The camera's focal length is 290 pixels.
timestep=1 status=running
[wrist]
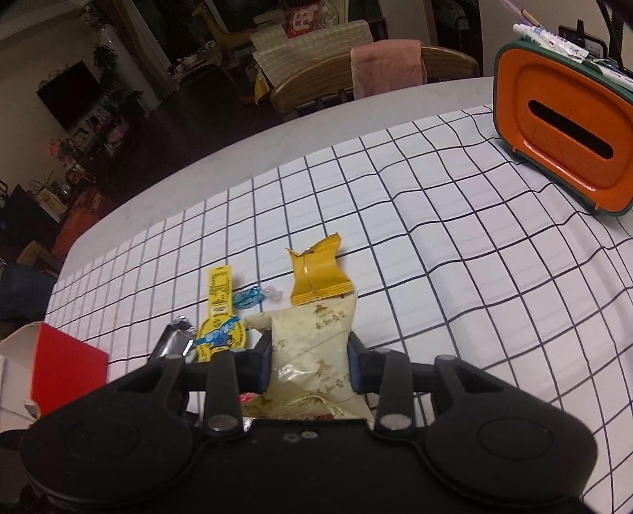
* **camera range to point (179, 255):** 35.3 cm.
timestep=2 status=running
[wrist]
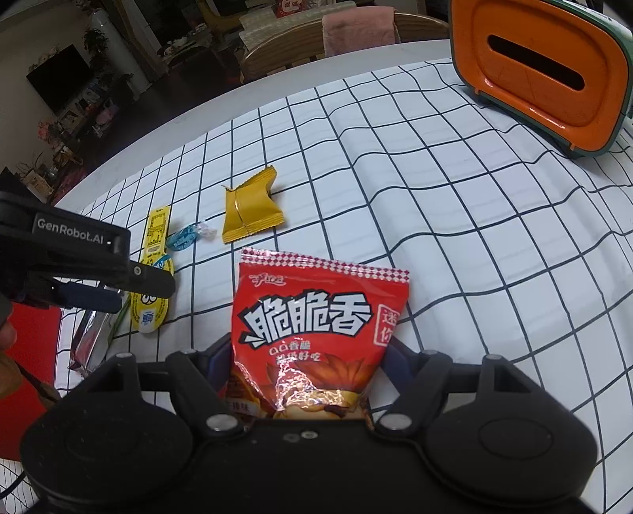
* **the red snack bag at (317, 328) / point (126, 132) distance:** 344.7 cm.
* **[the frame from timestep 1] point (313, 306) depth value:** 14.1 cm.
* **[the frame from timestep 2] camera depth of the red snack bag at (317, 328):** 12.9 cm.
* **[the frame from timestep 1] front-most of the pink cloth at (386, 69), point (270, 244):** Point (270, 244).
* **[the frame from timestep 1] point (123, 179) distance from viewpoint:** 235.6 cm.
